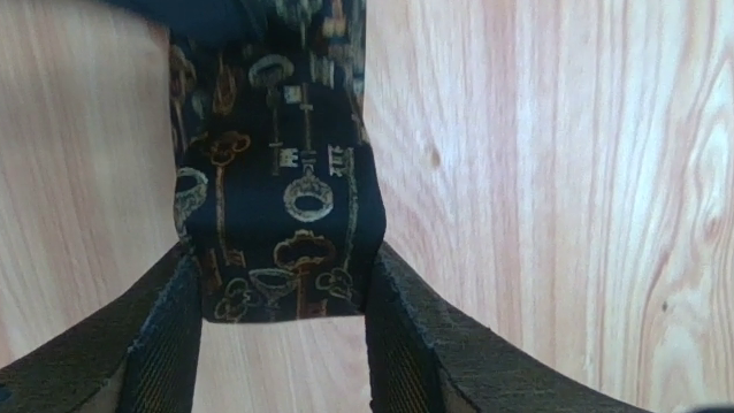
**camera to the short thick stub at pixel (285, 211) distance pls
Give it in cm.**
13.0 cm

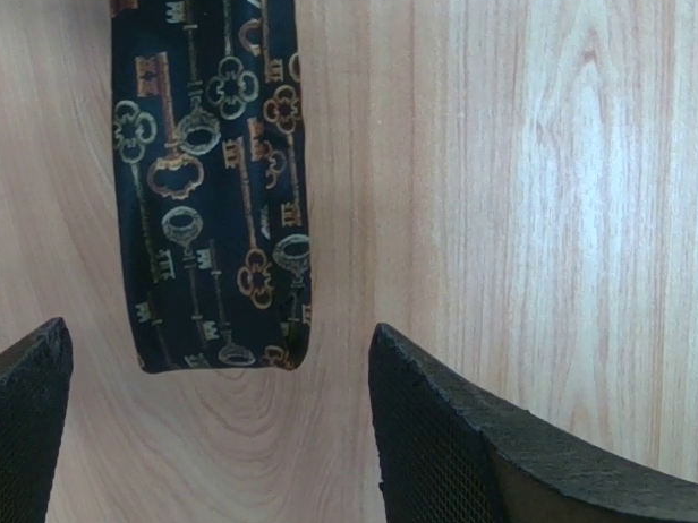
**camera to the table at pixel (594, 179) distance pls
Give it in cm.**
17.6 cm

